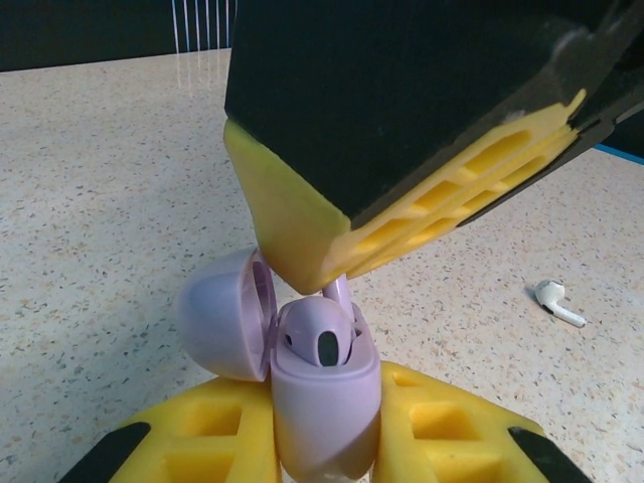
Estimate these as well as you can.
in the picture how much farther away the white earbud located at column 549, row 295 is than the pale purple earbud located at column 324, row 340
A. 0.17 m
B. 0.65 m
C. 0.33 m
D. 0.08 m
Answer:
A. 0.17 m
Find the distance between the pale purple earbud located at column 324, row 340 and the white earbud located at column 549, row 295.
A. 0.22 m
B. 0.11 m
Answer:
A. 0.22 m
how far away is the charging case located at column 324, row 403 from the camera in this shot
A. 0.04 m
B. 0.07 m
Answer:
B. 0.07 m
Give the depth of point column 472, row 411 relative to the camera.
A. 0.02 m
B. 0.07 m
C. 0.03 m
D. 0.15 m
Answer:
B. 0.07 m
